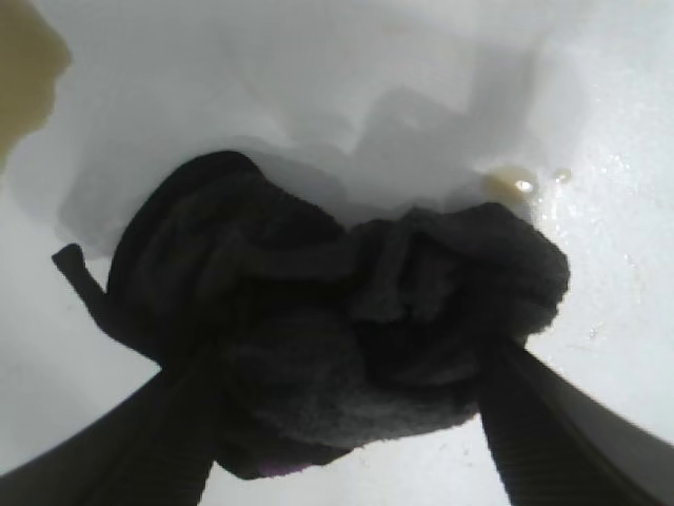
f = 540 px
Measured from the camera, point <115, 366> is 17.6 centimeters away.
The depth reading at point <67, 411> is 18.6 centimeters.
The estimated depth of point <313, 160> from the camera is 14.1 centimeters.
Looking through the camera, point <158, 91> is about 13.6 centimeters away.
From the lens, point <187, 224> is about 13.6 centimeters away.
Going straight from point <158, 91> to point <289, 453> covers 9.7 centimeters.
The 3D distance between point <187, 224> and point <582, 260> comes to 10.5 centimeters.
